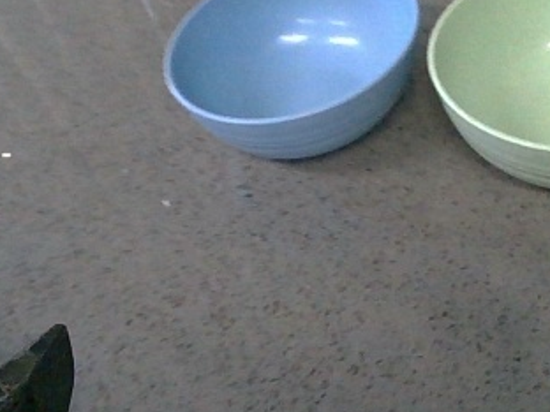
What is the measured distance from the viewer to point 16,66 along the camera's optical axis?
0.501 meters

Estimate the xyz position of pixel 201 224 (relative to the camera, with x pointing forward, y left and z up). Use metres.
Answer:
(0.362, 0.037, -0.009)

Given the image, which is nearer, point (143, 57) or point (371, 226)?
point (371, 226)

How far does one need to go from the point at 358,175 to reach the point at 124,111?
0.164 metres

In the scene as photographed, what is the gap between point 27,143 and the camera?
44.0 cm

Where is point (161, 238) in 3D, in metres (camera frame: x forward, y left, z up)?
(0.363, 0.058, -0.017)

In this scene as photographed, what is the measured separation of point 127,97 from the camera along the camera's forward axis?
0.444m

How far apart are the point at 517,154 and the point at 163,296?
174 millimetres

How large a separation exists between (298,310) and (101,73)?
0.791 ft

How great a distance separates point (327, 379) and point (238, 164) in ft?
0.453

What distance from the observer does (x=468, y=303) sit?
0.293 m

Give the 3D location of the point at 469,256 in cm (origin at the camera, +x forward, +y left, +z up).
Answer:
(30.8, -8.6, -2.2)

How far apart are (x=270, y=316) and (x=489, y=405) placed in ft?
0.330

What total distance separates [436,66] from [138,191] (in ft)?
0.573

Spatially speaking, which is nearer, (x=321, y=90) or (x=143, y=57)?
(x=321, y=90)

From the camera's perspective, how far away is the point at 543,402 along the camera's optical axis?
0.260 m

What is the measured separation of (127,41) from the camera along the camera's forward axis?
485mm

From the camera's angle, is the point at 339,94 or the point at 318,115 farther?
the point at 339,94

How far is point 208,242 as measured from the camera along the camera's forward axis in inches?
13.89

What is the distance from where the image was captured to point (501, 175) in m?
0.332

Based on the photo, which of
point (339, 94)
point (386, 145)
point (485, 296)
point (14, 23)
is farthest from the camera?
point (14, 23)

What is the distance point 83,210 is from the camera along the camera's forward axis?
1.278 ft

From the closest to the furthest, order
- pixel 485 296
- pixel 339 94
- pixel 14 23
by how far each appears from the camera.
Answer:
pixel 485 296
pixel 339 94
pixel 14 23
